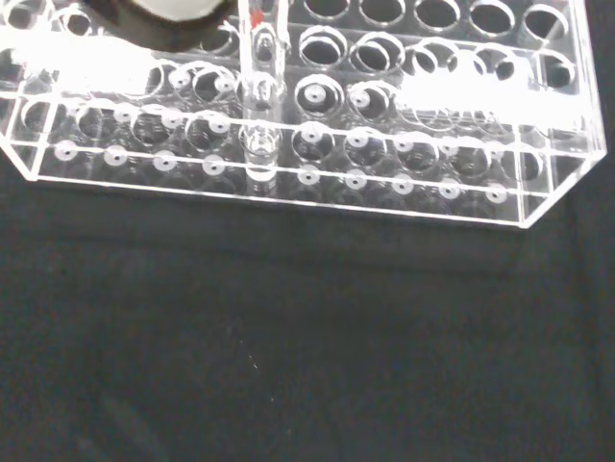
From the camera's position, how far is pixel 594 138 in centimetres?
23.5

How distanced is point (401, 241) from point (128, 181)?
13.9cm

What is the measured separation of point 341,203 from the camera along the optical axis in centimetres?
29.7

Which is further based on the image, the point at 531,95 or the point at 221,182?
the point at 221,182

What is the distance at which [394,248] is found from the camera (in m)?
0.291

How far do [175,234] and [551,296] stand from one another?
185 millimetres

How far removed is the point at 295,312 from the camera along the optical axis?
0.275 metres

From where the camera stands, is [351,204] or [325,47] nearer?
[325,47]

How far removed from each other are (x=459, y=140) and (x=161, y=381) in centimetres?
16.7

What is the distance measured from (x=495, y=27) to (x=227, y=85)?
4.82 inches

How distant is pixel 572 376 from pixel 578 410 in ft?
0.049

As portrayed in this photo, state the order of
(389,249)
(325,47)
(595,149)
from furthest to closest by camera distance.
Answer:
(389,249)
(325,47)
(595,149)

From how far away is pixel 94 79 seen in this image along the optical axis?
26.7cm

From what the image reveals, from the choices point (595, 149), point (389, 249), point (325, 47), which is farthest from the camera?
point (389, 249)

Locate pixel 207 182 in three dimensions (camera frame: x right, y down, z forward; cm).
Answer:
(-5.2, -2.5, 29.6)

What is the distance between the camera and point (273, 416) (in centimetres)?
25.6

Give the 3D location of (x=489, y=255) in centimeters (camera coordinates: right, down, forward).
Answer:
(8.9, 1.2, 29.3)

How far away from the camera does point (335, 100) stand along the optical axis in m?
0.257

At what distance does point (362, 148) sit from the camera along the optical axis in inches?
10.64

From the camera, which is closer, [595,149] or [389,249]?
[595,149]

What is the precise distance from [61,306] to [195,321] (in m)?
0.061

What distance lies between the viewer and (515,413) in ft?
0.866

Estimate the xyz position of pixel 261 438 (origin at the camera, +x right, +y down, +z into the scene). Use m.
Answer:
(-0.021, 0.088, 0.252)
